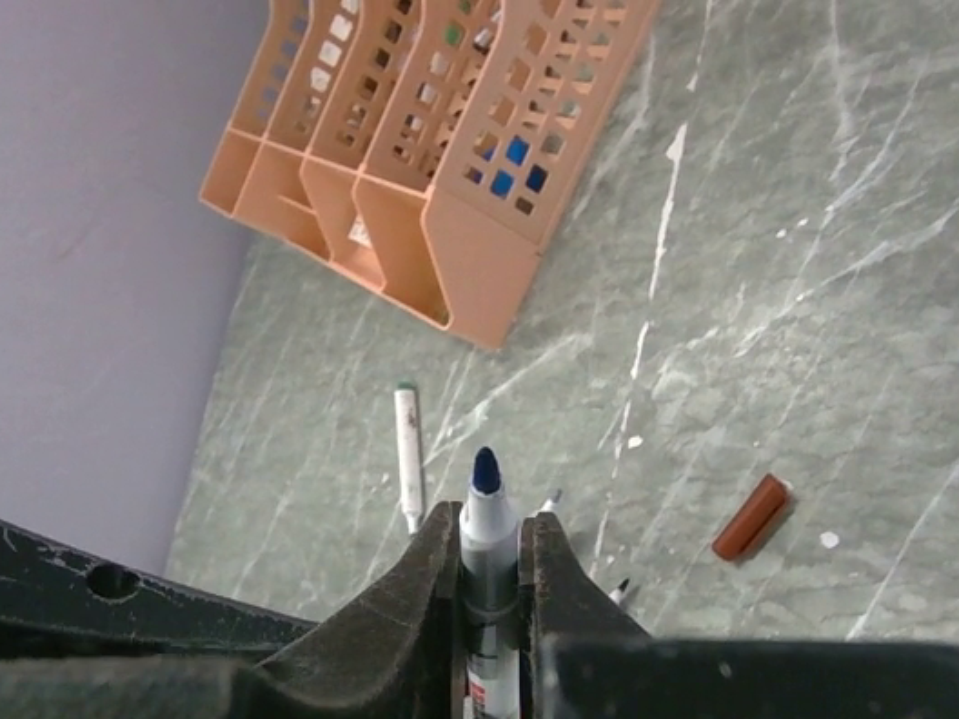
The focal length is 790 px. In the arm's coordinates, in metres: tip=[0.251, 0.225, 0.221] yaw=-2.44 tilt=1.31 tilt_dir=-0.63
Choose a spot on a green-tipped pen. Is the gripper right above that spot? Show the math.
Green-tipped pen: pixel (407, 453)
Spot straight below the gripper: (901, 623)
Gap right in the picture ≈ -0.287 m
Gap up in the picture ≈ 0.130 m
Picture right, in the arm's axes = (cos(yaw), sin(yaw)) = (cos(-2.44), sin(-2.44)) = (-0.764, -0.645)
Picture up, in the arm's axes = (-sin(yaw), cos(yaw)) = (0.645, -0.764)
Move = gap right × picture right + gap up × picture up = -0.287 × (-0.764, -0.645) + 0.130 × (0.645, -0.764) = (0.303, 0.086) m
Goal = tip + move = (0.251, 0.225) + (0.303, 0.086) = (0.554, 0.311) m
Length of the move = √(0.303² + 0.086²) = 0.315 m
Lined up (within 0.02 m)? 0.315 ≥ 0.02, so no
